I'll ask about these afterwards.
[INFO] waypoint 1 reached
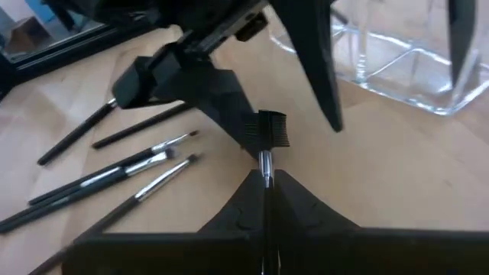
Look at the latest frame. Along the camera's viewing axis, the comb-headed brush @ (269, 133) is 13.9 cm out.
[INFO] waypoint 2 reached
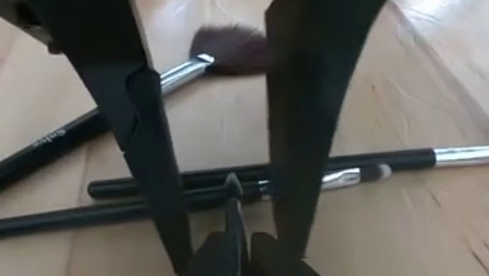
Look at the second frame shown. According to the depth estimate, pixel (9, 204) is 13.9 cm from the camera.
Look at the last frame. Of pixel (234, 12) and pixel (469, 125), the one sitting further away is pixel (234, 12).
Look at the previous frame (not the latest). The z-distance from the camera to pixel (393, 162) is 13.4 cm.
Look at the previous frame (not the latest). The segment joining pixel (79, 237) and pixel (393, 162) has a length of 19.3 cm.
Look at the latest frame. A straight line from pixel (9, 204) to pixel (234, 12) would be 14.8 cm long.
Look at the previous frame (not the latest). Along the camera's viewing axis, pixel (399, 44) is 20.3 cm out.
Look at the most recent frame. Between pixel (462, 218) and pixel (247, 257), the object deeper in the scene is pixel (462, 218).
